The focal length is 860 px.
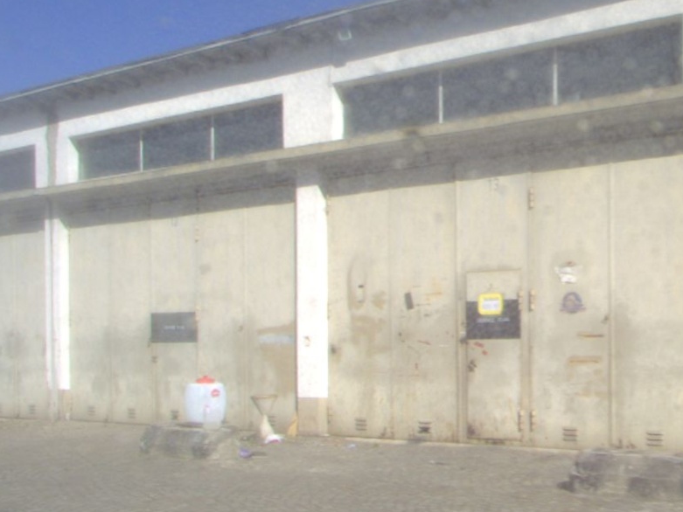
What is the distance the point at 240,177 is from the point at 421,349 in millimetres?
4240

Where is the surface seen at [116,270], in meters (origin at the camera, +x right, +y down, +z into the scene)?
(-3.71, 0.28, 15.69)

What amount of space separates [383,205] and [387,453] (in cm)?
336

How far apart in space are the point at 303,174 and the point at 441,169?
2.30m

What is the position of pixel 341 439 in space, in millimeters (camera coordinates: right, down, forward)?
(3, 2428, 11920)

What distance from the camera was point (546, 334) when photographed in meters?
10.2

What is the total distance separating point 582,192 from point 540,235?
732 mm

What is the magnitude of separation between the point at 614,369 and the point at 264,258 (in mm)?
5892

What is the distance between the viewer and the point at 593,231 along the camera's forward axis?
32.5ft

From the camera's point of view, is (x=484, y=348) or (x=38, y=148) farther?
(x=38, y=148)

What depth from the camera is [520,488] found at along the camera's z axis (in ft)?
25.0

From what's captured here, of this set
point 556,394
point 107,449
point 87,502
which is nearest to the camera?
point 87,502

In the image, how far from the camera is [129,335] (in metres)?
15.4

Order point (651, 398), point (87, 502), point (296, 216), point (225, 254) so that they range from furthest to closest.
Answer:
point (225, 254) → point (296, 216) → point (651, 398) → point (87, 502)

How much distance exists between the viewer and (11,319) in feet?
57.9

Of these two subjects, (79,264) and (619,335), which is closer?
(619,335)

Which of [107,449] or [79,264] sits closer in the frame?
[107,449]

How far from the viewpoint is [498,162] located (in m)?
10.8

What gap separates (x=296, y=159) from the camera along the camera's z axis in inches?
507

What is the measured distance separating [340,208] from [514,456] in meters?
4.43

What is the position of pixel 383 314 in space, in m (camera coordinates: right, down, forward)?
(0.59, 0.76, 11.89)

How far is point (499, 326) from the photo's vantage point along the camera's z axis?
419 inches

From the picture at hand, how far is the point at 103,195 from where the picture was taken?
15.9 meters
